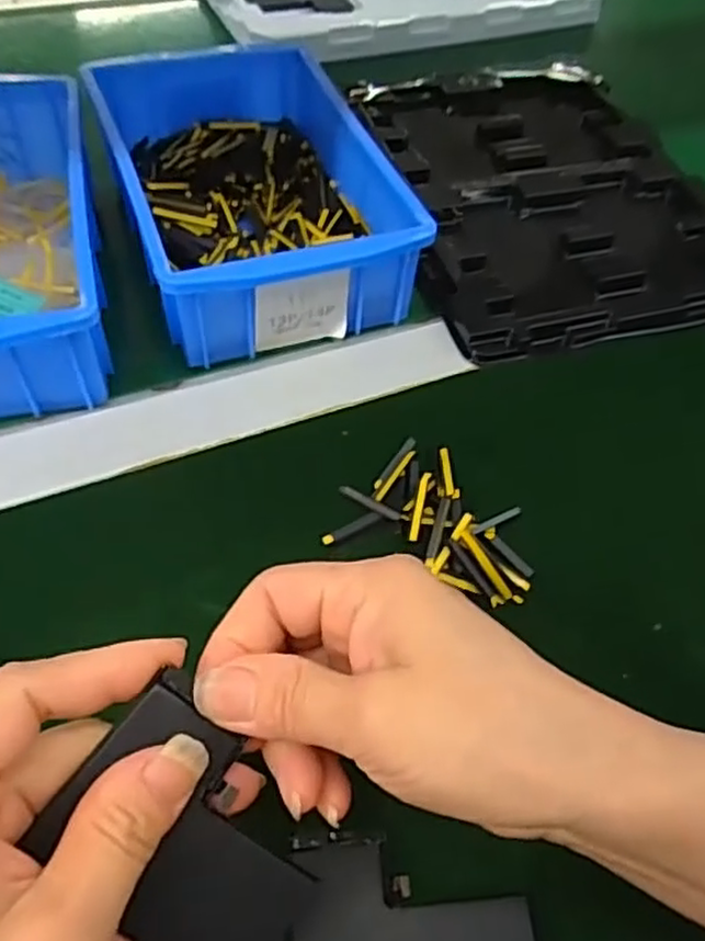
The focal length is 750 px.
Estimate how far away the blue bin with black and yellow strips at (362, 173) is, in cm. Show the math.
Edge pixels: (224, 48), (322, 339)
Physical size ≈ 17.3 cm
Size in pixels = √((322 - 224)² + (339 - 48)²) = 307 px
Distance from the camera = focal length × physical size / size in pixels = 750 × 17.3 / 307 = 42.3 cm
